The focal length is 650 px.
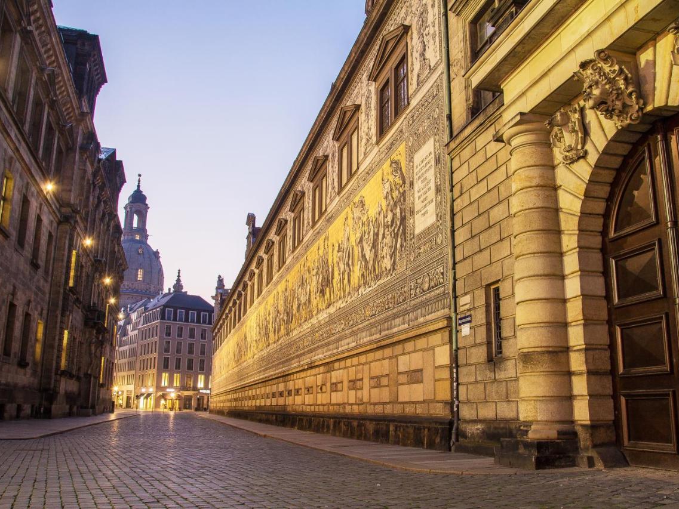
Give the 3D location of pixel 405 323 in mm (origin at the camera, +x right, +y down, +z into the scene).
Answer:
(1539, 1607, 15081)

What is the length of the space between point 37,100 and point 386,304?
1957cm

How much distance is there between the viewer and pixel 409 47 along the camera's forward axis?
1638 cm

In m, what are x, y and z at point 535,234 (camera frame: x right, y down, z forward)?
(2.86, -0.30, 9.37)

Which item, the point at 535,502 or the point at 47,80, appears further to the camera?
the point at 47,80

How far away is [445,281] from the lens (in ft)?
42.4

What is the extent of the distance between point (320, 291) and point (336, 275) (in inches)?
101

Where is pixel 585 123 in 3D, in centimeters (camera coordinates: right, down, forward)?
(347, -185, 905)

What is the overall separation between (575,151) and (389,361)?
27.3 feet

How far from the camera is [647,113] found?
7911 millimetres

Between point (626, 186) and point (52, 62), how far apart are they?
26625 mm

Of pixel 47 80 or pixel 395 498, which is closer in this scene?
pixel 395 498

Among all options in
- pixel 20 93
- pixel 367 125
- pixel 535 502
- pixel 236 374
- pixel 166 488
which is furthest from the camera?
pixel 236 374

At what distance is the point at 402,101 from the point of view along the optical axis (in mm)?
16884

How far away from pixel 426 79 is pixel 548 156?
6.00 meters

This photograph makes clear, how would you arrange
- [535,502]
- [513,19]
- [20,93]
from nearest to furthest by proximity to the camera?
[535,502]
[513,19]
[20,93]

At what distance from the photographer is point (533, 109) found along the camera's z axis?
956 centimetres

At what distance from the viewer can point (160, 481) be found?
8104mm

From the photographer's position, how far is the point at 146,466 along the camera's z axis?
33.4 ft

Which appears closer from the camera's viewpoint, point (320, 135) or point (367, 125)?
point (367, 125)

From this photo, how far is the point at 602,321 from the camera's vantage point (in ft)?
29.2

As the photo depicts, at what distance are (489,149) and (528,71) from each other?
1.90m

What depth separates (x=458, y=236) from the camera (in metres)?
12.4
